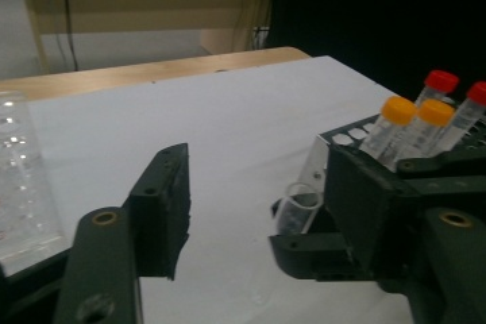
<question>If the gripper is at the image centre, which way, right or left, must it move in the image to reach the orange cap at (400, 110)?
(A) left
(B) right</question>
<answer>B</answer>
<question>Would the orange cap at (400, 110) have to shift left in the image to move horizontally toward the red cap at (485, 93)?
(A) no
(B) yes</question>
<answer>A</answer>
